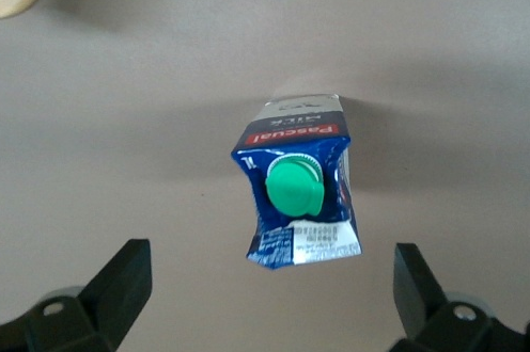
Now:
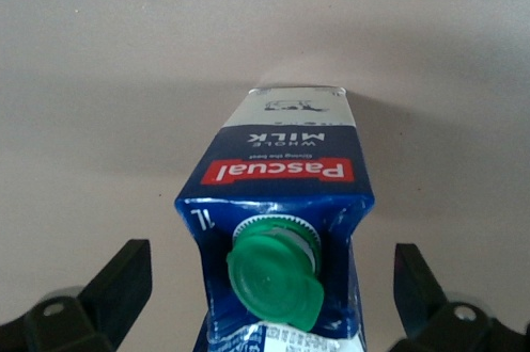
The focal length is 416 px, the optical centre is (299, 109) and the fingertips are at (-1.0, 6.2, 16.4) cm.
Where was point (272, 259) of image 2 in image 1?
[291, 176]
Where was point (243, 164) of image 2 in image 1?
[269, 133]
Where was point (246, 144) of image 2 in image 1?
[269, 125]
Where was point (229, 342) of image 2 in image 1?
[271, 237]
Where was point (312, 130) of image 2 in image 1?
[312, 115]
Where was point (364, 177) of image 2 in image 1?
[345, 130]
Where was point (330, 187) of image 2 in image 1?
[324, 136]
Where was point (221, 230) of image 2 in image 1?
[260, 168]
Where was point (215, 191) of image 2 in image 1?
[254, 147]
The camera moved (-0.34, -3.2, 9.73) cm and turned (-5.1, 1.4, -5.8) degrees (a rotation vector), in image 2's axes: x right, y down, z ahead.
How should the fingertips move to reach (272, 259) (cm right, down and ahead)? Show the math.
In image 1: (291, 176)
Lens distortion: small
Corrected for the turn = (291, 176) rotated by (5.1, -1.4, 5.8) degrees = (276, 137)
Disparity in y = 137 − 259 = -122 px
Pixels from centre = 137 − 109 = 28 px
Depth = (focal length × move down − pixels from centre × move ahead) ÷ disparity = (416 × (-3.2) − 28 × 9.73) ÷ (-122) = (-1331.2 − 272.44) ÷ (-122) = -1603.64 ÷ (-122) = 13.1 cm
Right of the camera = (x − centre x) × depth ÷ focal length = (272 − 299) × 13.1 ÷ 416 = -0.9 cm
Down from the camera = (y − centre y) × depth ÷ focal length = (259 − 109) × 13.1 ÷ 416 = 4.7 cm
Offset = (right, down, depth) − fingertips = (-0.9, 4.7, 13.1) − (-1.0, 6.2, 16.4) = (0.1, -1.5, -3.3) cm
Between the fingers? maybe
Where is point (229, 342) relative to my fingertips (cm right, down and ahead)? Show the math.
In image 1: (271, 237)
Lens distortion: small
Corrected for the turn = (271, 237) rotated by (5.1, -1.4, 5.8) degrees = (251, 194)
Disparity in y = 194 − 342 = -148 px
Pixels from centre = 194 − 109 = 85 px
Depth = (focal length × move down − pixels from centre × move ahead) ÷ disparity = (416 × (-3.2) − 85 × 9.73) ÷ (-148) = (-1331.2 − 827.05) ÷ (-148) = -2158.25 ÷ (-148) = 14.6 cm
Right of the camera = (x − centre x) × depth ÷ focal length = (229 − 299) × 14.6 ÷ 416 = -2.5 cm
Down from the camera = (y − centre y) × depth ÷ focal length = (342 − 109) × 14.6 ÷ 416 = 8.2 cm
Offset = (right, down, depth) − fingertips = (-2.5, 8.2, 14.6) − (-1.0, 6.2, 16.4) = (-1.5, 2.0, -1.8) cm
Between the fingers? no
